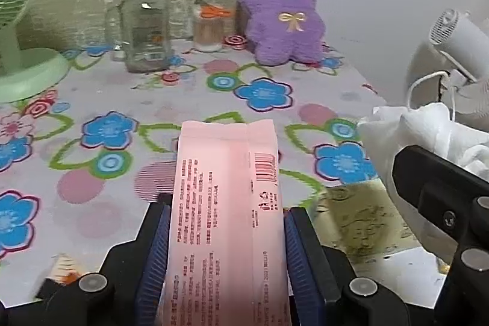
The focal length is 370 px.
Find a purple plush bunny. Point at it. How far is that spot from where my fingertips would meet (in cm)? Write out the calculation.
Where the fingertips would meet: pixel (223, 215), depth ≈ 13.1 cm
Purple plush bunny: pixel (284, 8), depth ≈ 58.1 cm
Forward = object depth − fingertip depth = 58.1 − 13.1 = 45.0 cm
Right of the fingertips ≈ 9.8 cm
Down from the fingertips ≈ -21.4 cm
Distance = √(forward² + right² + down²) = √(45.0² + 9.8² + (-21.4)²) = 50.8 cm
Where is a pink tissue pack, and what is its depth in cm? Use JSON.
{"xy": [230, 228], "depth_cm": 11.8}
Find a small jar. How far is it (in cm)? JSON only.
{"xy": [209, 29], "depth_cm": 62.6}
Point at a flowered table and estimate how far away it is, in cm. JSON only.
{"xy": [10, 174], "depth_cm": 37.5}
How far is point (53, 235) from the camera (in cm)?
31.0
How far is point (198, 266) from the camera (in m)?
0.110
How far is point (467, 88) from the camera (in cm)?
69.3
